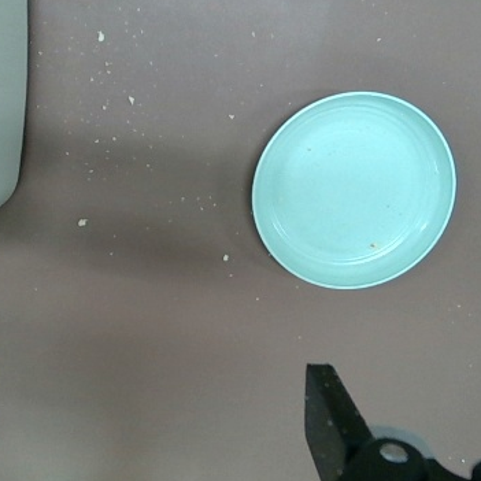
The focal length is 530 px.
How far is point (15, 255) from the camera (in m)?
0.548
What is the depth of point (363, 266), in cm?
54.6
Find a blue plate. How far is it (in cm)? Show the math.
Pixel: (354, 182)
Endpoints: (252, 190), (455, 190)
Span in the image = 455 - 252 = 203 px
Real span ~ 19.9 cm
Depth = focal length * real span / span in the image = 530 * 19.9 / 203 = 52.0 cm
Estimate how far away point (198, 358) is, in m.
0.577
